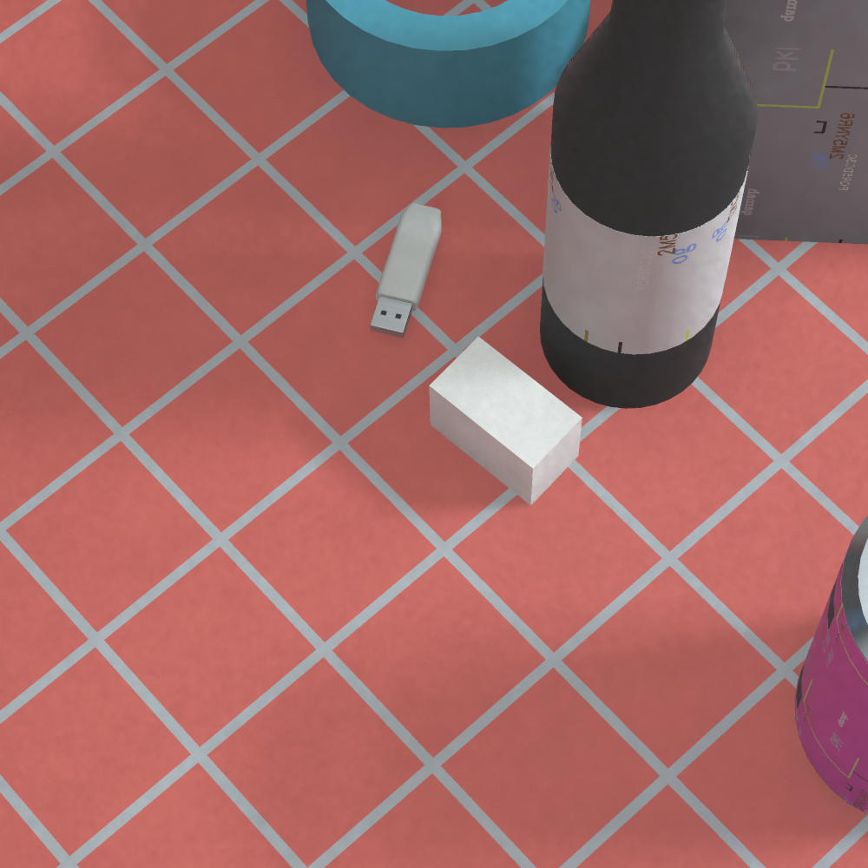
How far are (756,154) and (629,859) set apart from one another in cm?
23.5

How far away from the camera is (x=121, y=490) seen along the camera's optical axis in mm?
774

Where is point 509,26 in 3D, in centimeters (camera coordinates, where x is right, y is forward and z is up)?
(2.6, 79.6, 14.1)

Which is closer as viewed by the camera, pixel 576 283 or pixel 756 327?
pixel 576 283

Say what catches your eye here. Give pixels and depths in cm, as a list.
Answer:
- plug (406, 269): 80.0 cm

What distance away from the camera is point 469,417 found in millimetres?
751

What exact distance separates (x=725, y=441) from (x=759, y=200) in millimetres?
84

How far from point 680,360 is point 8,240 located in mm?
244

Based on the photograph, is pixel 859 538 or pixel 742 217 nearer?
pixel 859 538

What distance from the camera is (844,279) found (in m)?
0.805

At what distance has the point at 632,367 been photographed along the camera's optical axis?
75.7 centimetres

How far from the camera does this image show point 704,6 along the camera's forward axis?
0.608m

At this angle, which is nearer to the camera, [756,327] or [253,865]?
[253,865]

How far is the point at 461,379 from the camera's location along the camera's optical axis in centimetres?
75.7

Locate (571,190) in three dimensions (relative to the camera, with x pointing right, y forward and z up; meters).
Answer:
(0.041, 0.681, 0.072)

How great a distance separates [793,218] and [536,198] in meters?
0.092

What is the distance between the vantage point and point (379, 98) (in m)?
0.829

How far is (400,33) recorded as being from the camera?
0.795m
